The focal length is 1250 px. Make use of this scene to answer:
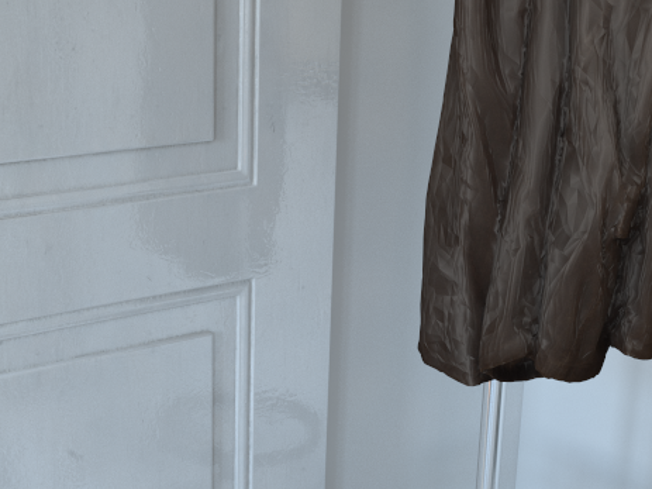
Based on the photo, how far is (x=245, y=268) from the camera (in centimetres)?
148

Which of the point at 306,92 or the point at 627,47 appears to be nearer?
the point at 627,47

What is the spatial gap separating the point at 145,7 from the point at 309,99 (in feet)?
0.83

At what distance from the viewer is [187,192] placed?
4.62ft

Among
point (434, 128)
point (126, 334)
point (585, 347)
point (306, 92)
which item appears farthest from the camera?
point (434, 128)

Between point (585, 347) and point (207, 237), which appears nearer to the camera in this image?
point (585, 347)

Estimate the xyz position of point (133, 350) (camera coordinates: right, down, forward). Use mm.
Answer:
(-218, 119, 1396)

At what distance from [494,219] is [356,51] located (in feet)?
1.44

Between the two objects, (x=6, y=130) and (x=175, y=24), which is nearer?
(x=6, y=130)

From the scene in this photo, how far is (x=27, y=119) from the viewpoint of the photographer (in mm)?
1257

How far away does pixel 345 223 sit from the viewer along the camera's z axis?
1684 millimetres

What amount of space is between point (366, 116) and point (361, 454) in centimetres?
48

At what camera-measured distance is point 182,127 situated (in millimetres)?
1381

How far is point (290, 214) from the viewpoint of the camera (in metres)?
1.51

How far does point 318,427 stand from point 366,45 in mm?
496

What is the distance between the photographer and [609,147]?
1204 mm

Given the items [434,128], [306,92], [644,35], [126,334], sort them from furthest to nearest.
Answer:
[434,128] > [306,92] > [126,334] > [644,35]

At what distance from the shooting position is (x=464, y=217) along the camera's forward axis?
50.6 inches

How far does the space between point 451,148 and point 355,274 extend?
0.42m

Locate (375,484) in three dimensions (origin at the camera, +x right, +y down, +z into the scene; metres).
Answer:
(0.07, 0.35, 1.82)

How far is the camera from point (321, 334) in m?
1.58

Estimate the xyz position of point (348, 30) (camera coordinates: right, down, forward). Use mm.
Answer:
(27, -271, 1620)

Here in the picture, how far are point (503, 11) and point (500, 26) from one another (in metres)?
0.01
